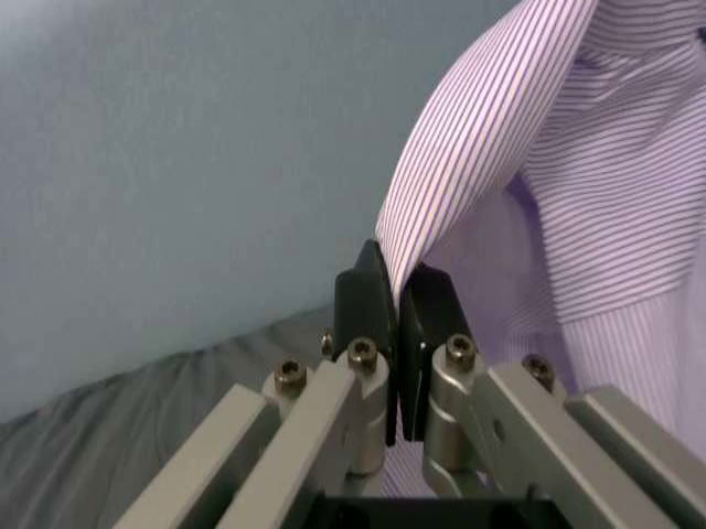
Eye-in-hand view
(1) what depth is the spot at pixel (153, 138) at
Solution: I'd estimate 15.8 in.
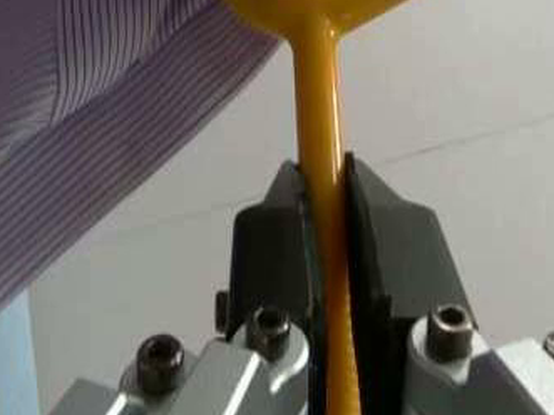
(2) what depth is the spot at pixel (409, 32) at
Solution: I'd estimate 32.6 in.
